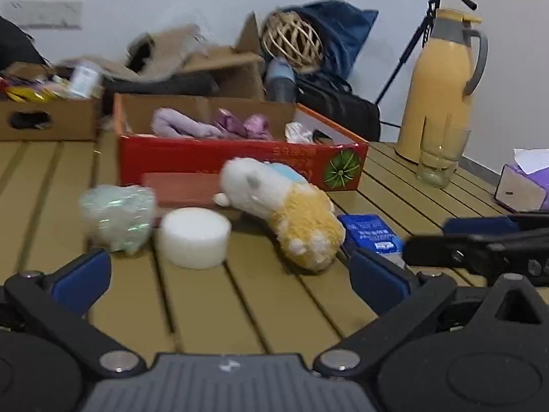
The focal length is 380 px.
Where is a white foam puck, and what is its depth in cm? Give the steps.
Location: (191, 236)
Opposite edges: (156, 235), (228, 241)
Size in the image = sqrt((228 - 156)^2 + (241 - 235)^2) = 72 px
Physical size ≈ 6.2 cm
Distance from the camera = focal length * physical size / size in the image = 380 * 6.2 / 72 = 32.7 cm
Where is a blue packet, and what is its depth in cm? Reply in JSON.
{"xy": [370, 236], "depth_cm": 34.6}
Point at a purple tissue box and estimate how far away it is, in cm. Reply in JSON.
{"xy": [533, 180], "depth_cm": 46.1}
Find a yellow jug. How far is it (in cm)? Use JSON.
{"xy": [446, 91], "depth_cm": 61.2}
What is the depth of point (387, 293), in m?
0.104
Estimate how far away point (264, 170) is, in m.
0.360
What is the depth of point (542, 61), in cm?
132.4
